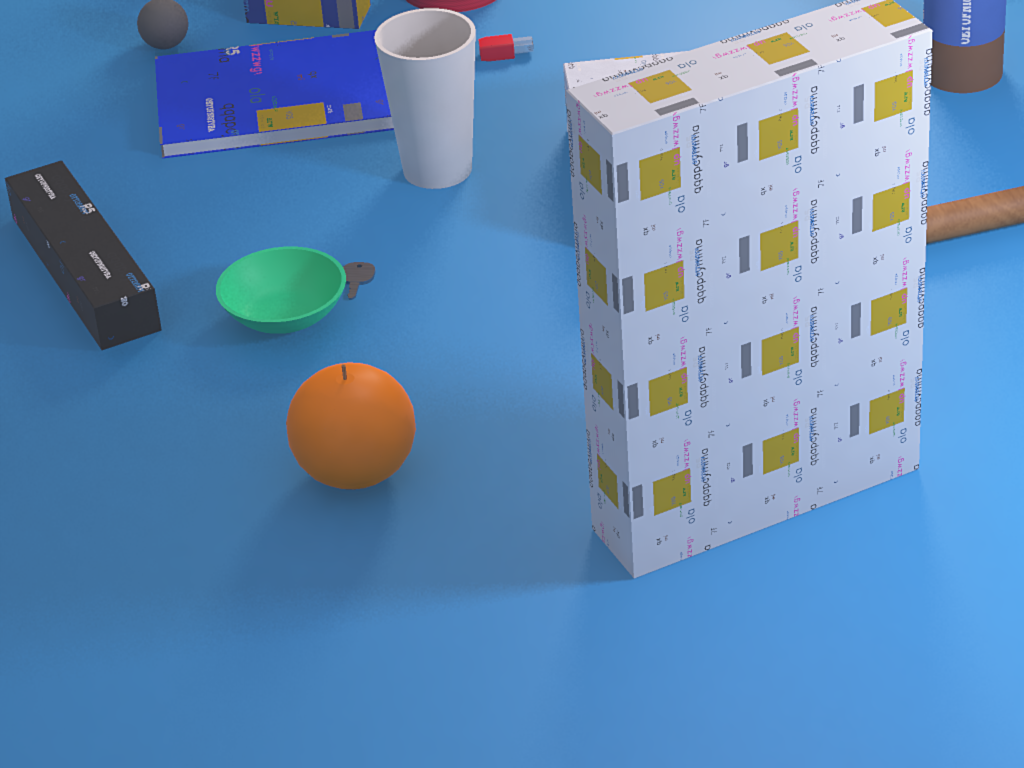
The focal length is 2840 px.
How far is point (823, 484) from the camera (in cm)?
171.9
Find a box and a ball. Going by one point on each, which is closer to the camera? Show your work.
Box: pixel (83, 255), depth ≈ 193.3 cm
Ball: pixel (162, 23), depth ≈ 219.3 cm
Depths: 193.3 < 219.3
Closer: box
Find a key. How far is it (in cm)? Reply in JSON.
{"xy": [358, 276], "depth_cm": 195.1}
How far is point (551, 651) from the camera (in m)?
1.642
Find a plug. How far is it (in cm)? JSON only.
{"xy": [503, 47], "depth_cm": 216.7}
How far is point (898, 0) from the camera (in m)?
2.209
